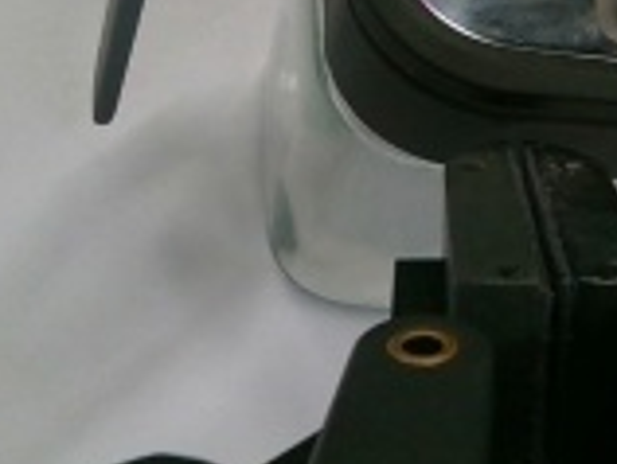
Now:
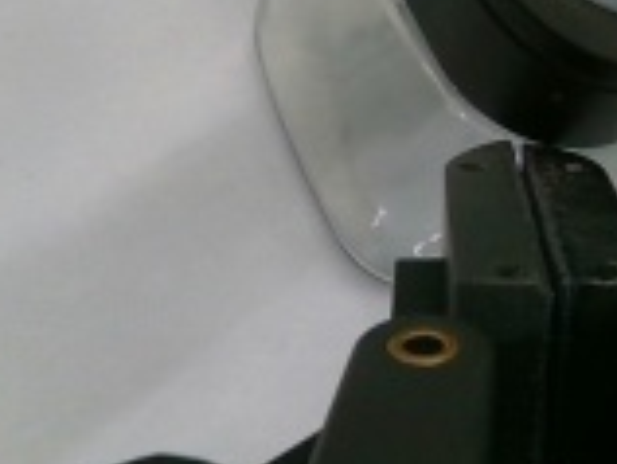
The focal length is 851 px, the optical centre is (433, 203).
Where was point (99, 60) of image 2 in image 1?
[24, 259]
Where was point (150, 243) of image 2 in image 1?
[91, 458]
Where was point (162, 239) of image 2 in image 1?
[103, 451]
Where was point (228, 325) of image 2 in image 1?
out of view
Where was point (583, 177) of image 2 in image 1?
on the gripper
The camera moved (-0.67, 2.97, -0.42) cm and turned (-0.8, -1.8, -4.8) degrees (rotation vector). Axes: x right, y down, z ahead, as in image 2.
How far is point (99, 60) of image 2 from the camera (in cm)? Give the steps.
Match in image 1: (24, 259)
Lens distortion: small
With the camera's turn undone = (24, 259) rotated by (0.8, 1.8, 4.8) degrees = (54, 214)
Disparity in y = 214 - 60 = 154 px
Pixels from centre = 214 - 203 = 11 px
Depth = (focal length × move down - pixels from centre × move ahead) / disparity = (851 × 2.97 - 11 × (-0.42)) / 154 = (2527.47 - (-4.62)) / 154 = 2532.09 / 154 = 16.4 cm
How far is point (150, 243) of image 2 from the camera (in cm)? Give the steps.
Match in image 1: (91, 458)
Lens distortion: small
With the camera's turn undone = (91, 458) rotated by (0.8, 1.8, 4.8) degrees = (104, 414)
Disparity in y = 414 - 243 = 171 px
Pixels from centre = 414 - 203 = 211 px
Depth = (focal length × move down - pixels from centre × move ahead) / disparity = (851 × 2.97 - 211 × (-0.42)) / 171 = (2527.47 - (-88.62)) / 171 = 2616.09 / 171 = 15.3 cm
